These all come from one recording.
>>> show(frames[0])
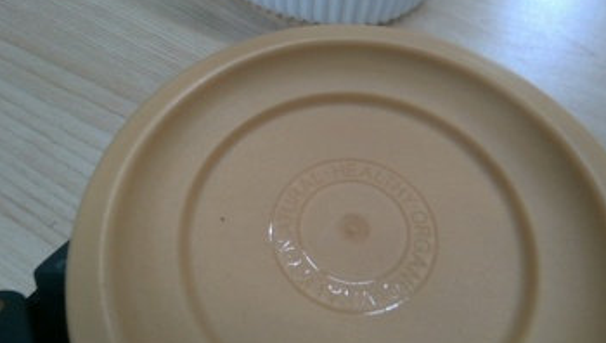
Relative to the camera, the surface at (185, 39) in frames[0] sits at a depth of 21 cm.
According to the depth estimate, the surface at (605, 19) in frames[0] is 23 cm from the camera.
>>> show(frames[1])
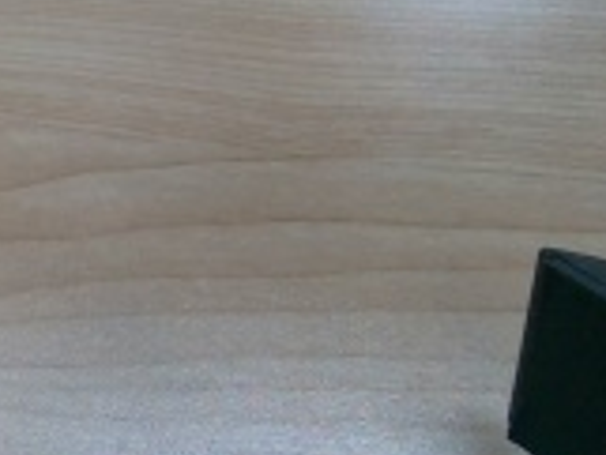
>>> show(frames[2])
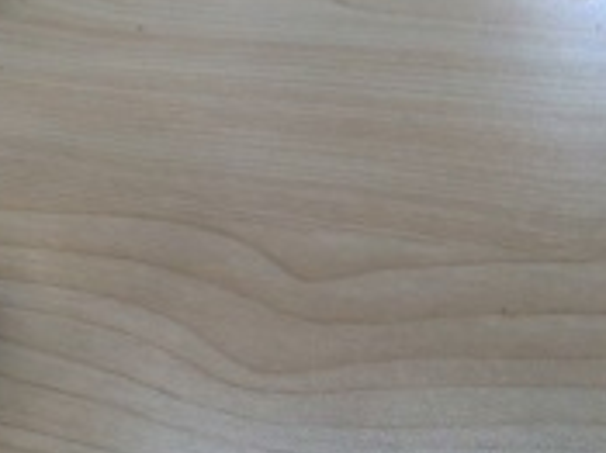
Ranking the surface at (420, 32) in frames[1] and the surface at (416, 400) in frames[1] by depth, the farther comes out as the surface at (420, 32) in frames[1].
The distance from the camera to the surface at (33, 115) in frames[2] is 22 cm.
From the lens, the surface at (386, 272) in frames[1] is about 13 cm away.
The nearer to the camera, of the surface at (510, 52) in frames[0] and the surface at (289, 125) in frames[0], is the surface at (289, 125) in frames[0].
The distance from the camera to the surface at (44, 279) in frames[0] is 6 cm.
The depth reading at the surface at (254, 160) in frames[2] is 20 cm.
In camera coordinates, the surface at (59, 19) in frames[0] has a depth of 22 cm.
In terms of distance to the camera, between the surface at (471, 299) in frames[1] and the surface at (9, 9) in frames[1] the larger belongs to the surface at (9, 9) in frames[1].
